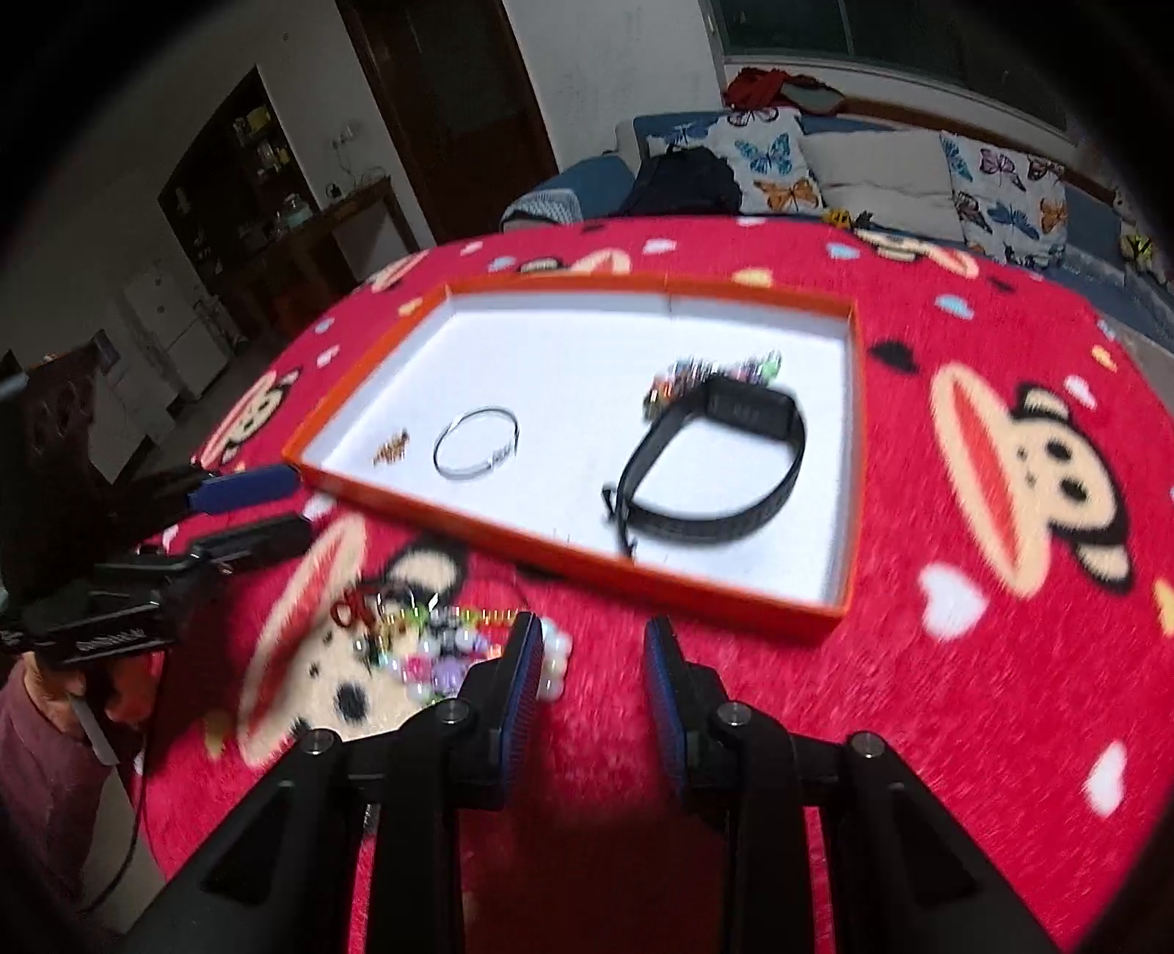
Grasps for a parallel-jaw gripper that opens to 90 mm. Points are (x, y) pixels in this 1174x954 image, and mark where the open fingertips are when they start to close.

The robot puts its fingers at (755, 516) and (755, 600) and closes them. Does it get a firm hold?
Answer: No

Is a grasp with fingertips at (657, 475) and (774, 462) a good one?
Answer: No

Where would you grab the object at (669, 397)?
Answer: [[626, 437], [825, 445]]

